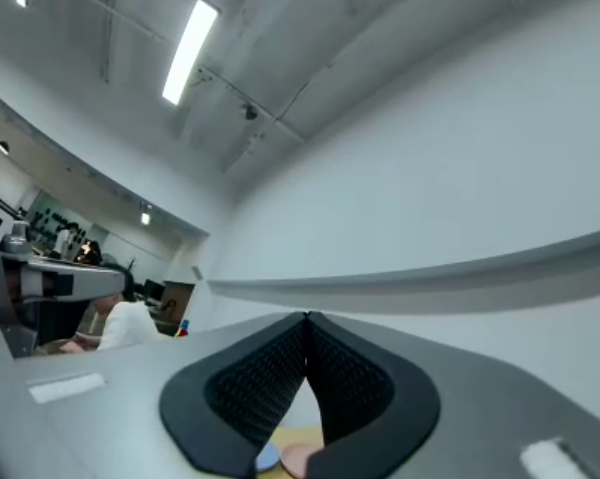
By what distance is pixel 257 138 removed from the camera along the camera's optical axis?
2505mm

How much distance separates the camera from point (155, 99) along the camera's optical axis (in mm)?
2683

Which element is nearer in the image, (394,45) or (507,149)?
(507,149)

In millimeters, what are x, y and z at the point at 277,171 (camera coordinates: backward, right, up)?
(-2678, -284, 830)

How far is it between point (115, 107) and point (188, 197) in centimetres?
185.1

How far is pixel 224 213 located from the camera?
3430 millimetres

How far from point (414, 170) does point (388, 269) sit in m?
0.510

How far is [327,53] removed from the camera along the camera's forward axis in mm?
1566

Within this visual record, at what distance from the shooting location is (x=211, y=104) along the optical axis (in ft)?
7.659

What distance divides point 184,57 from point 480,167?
227.1 cm

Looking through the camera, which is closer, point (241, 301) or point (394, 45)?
point (394, 45)

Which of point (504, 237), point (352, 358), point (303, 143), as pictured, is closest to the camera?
point (352, 358)

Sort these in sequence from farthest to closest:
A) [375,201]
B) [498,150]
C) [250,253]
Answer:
[250,253], [375,201], [498,150]

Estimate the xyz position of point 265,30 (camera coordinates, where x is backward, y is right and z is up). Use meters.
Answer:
(-1.475, -0.334, 1.833)

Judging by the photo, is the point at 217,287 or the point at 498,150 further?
the point at 217,287

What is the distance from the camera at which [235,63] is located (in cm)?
181.5

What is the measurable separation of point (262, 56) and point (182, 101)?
146.4 centimetres

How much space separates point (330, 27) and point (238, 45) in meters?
0.896

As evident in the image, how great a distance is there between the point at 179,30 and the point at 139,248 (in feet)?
19.820

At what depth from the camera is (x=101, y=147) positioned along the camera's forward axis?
7.766 feet

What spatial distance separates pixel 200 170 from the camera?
10.792 feet

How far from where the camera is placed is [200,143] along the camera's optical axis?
314.5 cm

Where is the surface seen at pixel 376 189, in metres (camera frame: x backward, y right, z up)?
(-1.161, 0.419, 0.264)
